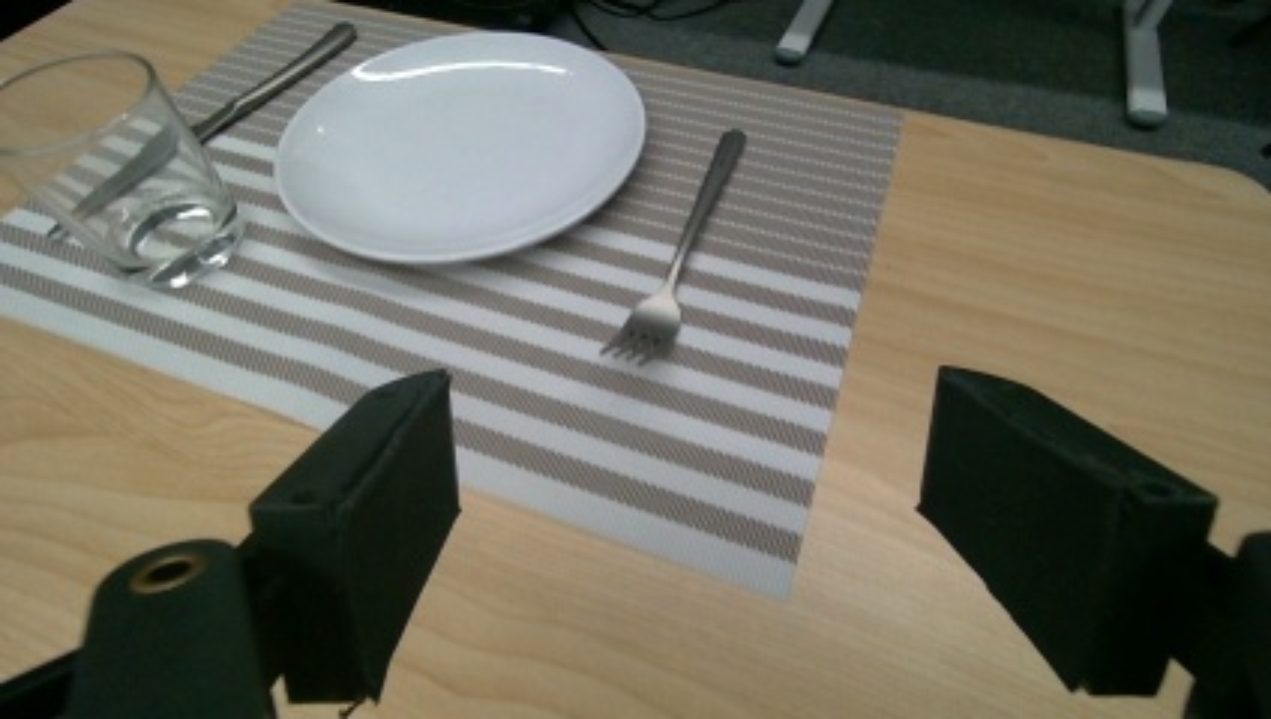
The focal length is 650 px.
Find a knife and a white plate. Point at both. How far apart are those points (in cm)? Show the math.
Knife: pixel (160, 145), depth ≈ 28.0 cm
White plate: pixel (457, 151), depth ≈ 36.9 cm
Difference in the image plane ≈ 10.8 cm
Depth difference = 36.9 − 28.0 = 8.9 cm
Distance = √(difference in the image plane² + depth difference²) = √(10.8² + 8.9²) = 14.0 cm
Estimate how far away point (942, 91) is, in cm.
149.8
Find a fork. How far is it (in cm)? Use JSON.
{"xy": [642, 343], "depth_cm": 29.2}
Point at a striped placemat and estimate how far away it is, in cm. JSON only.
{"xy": [663, 450], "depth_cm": 26.2}
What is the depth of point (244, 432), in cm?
27.3
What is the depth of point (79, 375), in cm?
29.3
